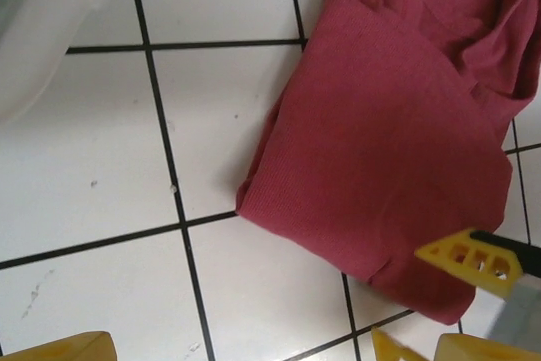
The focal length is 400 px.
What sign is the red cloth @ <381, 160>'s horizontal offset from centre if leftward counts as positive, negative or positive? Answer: Negative.
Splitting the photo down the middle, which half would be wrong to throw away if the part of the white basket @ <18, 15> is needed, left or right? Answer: Left.
